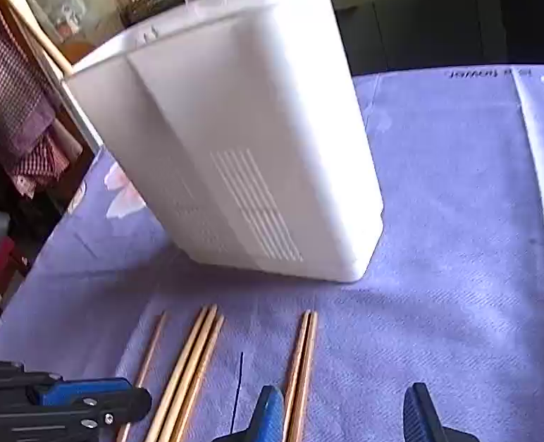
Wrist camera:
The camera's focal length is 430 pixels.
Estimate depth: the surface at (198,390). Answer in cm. 22.0 cm
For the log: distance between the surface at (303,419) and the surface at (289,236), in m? 0.092 m
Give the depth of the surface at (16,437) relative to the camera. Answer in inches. 4.8 in
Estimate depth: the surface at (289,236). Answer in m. 0.223 m
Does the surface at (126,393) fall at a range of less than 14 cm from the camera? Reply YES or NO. NO
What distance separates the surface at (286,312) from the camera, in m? 0.238 m
